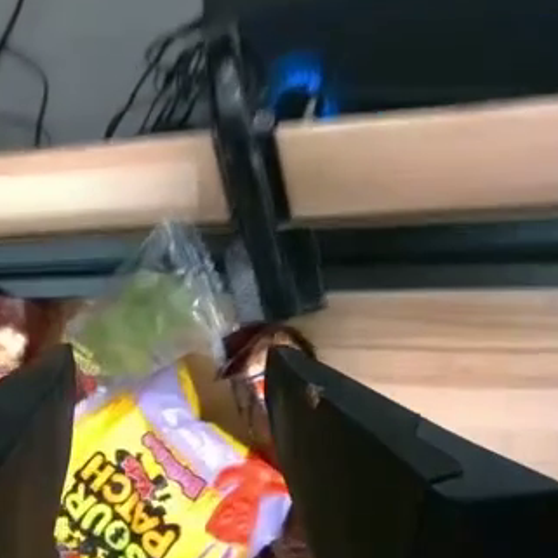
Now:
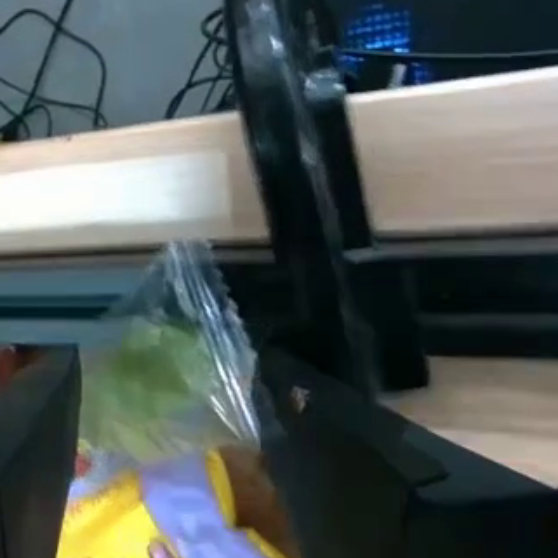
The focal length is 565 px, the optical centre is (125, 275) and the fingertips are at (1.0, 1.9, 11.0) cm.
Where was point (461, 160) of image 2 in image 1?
[347, 172]
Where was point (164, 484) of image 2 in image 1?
[151, 393]
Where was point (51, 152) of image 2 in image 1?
[57, 159]
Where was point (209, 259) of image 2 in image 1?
[194, 234]
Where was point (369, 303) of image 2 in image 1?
[291, 256]
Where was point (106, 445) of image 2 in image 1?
[111, 368]
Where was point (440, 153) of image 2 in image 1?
[335, 168]
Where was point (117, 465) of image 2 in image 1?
[116, 384]
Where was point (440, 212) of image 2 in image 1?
[336, 203]
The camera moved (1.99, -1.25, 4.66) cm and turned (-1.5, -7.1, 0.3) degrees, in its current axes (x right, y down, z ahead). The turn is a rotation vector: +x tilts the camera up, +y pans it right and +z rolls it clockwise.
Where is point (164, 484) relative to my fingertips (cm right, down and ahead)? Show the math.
Match in image 1: (151, 393)
Lens distortion: small
With the camera's turn undone = (151, 393) rotated by (1.5, 7.1, -0.3) degrees = (222, 379)
Disparity in y = 379 - 484 = -105 px
Pixels from centre = 379 - 275 = 104 px
Depth = (focal length × move down - pixels from centre × move ahead) / disparity = (565 × (-1.25) - 104 × 4.66) / (-105) = (-706.25 - 484.64) / (-105) = -1190.89 / (-105) = 11.3 cm
Right of the camera = (x - centre x) × depth / focal length = (164 - 125) × 11.3 / 565 = 0.8 cm
Down from the camera = (y - centre y) × depth / focal length = (484 - 275) × 11.3 / 565 = 4.2 cm
From the fingertips = (right, down, depth) - fingertips = (0.8, 4.2, 11.3) - (1.0, 1.9, 11.0) = (-0.2, 2.3, 0.3) cm
Would the fingertips close on that exact spot? no
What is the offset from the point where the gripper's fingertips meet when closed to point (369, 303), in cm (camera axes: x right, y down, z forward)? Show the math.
Match in image 1: (291, 256)
Lens distortion: small
With the camera's turn undone = (291, 256) rotated by (1.5, 7.1, -0.3) degrees = (370, 239)
Disparity in y = 239 - 303 = -64 px
Pixels from centre = 239 - 275 = -36 px
Depth = (focal length × move down - pixels from centre × move ahead) / disparity = (565 × (-1.25) - (-36) × 4.66) / (-64) = (-706.25 - (-167.76)) / (-64) = -538.49 / (-64) = 8.4 cm
Right of the camera = (x - centre x) × depth / focal length = (369 - 125) × 8.4 / 565 = 3.6 cm
Down from the camera = (y - centre y) × depth / focal length = (303 - 275) × 8.4 / 565 = 0.4 cm
From the fingertips = (right, down, depth) - fingertips = (3.6, 0.4, 8.4) - (1.0, 1.9, 11.0) = (2.6, -1.5, -2.6) cm
Would the fingertips close on that exact spot? no
